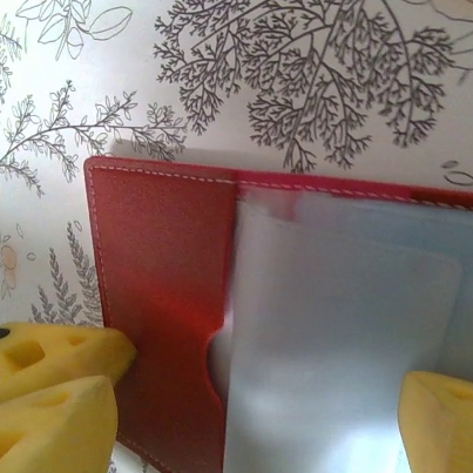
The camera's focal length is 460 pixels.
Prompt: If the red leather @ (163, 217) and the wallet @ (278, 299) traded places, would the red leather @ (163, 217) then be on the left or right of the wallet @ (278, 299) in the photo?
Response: right

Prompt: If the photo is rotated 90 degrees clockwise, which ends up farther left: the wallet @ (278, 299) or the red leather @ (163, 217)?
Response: the wallet

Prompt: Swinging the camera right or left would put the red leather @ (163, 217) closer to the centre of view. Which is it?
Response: left

